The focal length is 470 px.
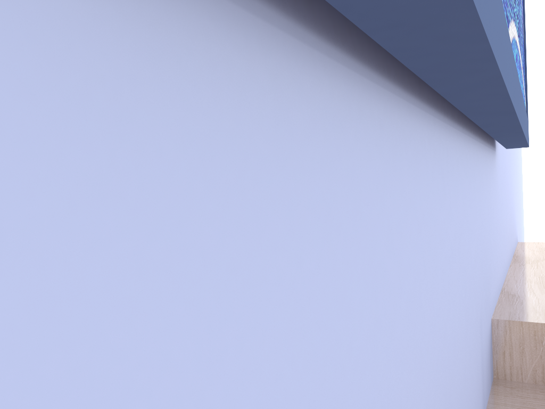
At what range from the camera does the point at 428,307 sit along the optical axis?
17.3 inches

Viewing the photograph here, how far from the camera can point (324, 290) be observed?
233 millimetres

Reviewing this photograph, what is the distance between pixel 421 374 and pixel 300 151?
29 cm

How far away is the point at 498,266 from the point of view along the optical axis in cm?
114

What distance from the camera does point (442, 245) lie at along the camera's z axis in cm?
51

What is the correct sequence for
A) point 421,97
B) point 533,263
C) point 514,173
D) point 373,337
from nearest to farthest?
point 373,337
point 421,97
point 533,263
point 514,173

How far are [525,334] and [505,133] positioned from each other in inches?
16.5

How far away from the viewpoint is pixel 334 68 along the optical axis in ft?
0.82

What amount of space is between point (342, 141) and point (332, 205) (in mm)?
39

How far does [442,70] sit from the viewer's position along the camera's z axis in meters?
0.31

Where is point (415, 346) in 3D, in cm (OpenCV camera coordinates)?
(12, 12, 39)

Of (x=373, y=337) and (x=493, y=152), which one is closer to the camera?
(x=373, y=337)

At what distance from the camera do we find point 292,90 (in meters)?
0.21

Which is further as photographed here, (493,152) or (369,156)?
(493,152)

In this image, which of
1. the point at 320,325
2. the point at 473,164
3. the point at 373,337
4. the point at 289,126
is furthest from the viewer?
the point at 473,164

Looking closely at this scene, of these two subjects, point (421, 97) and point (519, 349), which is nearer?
point (421, 97)

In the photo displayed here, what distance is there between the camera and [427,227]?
0.45 m

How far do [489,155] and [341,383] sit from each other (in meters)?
0.89

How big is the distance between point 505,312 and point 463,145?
1.63ft

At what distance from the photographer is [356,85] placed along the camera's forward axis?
28 cm

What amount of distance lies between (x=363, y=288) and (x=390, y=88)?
154 millimetres

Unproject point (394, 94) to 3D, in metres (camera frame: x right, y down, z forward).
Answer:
(0.09, -0.08, 0.35)

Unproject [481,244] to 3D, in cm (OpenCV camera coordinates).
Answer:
(37, 7, 84)
